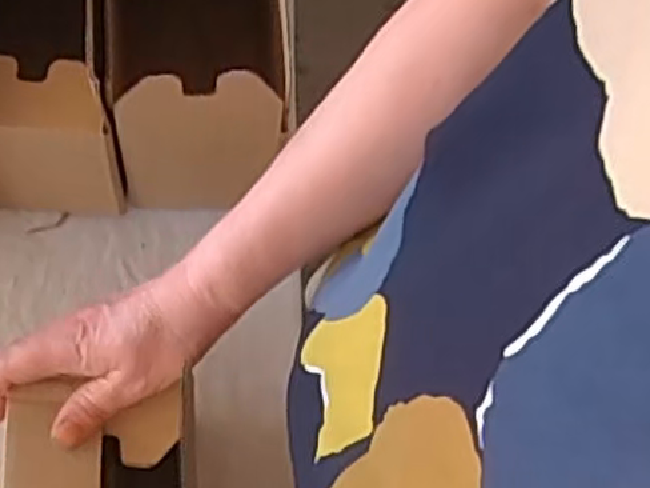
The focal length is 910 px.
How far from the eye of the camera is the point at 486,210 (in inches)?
12.65

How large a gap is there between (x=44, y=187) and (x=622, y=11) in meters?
0.447

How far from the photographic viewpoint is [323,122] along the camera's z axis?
446mm

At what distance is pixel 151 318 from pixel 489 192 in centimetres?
21.3

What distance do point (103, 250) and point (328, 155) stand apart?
0.921 feet

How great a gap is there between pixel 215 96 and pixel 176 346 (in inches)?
5.81

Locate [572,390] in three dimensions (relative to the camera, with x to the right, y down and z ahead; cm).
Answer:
(6.3, 3.9, 25.2)

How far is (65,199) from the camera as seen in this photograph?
643mm

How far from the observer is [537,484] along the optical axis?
0.871 feet

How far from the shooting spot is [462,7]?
40.3cm

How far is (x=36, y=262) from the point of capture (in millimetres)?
650

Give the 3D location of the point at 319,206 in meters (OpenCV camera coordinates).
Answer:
(-0.005, -0.018, 0.449)

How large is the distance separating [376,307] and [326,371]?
40 millimetres

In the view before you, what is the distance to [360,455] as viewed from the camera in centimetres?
37.2

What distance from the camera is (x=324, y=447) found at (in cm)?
38.6

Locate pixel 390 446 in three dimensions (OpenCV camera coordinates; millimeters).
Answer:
(23, 77, 350)

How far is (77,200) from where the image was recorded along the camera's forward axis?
64.3 cm
